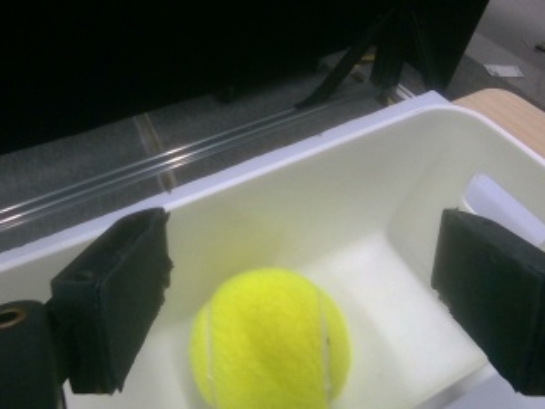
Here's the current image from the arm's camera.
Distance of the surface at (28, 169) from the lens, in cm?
Approximately 116.1 cm.
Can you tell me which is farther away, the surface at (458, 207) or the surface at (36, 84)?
The surface at (36, 84).
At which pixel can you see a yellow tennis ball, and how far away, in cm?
(271, 334), 14.2 cm
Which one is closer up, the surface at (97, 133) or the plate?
Not found.
